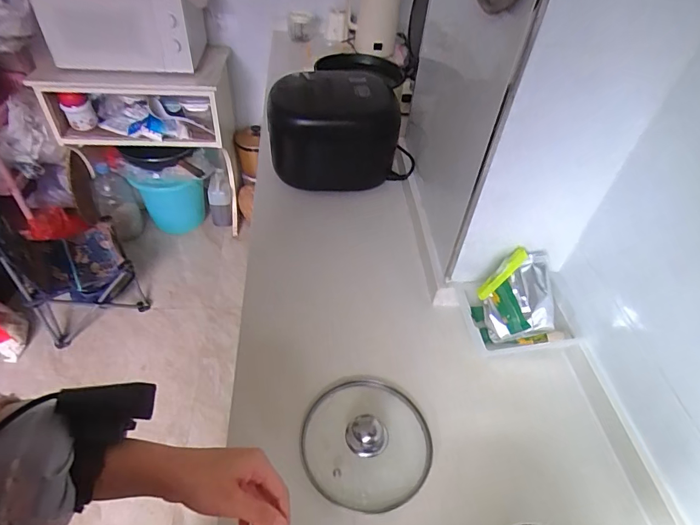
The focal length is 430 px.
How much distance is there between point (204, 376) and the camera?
1.41m

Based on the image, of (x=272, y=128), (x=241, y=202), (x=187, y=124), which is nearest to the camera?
(x=272, y=128)

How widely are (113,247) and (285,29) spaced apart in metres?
1.05

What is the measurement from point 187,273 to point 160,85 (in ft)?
2.21

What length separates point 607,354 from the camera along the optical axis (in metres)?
0.64

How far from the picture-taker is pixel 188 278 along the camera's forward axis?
65.95 inches

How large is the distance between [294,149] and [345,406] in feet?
1.75

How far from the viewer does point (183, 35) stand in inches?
49.94

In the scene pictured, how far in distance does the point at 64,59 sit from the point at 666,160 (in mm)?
1565

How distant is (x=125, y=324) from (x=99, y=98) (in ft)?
2.48

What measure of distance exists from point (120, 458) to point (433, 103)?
1030 millimetres

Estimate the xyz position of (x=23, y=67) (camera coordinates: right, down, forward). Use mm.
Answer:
(-1097, -654, 1454)

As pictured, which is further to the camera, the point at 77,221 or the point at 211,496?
the point at 77,221

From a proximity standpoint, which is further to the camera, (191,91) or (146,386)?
(191,91)

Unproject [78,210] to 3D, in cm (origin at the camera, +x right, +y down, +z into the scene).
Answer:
(-103.9, -20.0, 165.8)

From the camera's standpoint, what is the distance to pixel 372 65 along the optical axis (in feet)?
4.64

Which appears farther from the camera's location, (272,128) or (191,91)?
(191,91)

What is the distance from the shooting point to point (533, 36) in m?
0.49

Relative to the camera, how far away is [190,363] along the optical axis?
4.701ft

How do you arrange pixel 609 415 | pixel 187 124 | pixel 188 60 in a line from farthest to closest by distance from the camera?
pixel 187 124 → pixel 188 60 → pixel 609 415

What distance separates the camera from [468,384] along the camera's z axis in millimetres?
657

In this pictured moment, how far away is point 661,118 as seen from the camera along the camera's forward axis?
0.55 m

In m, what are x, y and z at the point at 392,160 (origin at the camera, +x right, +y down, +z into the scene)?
(0.095, -0.226, 0.960)
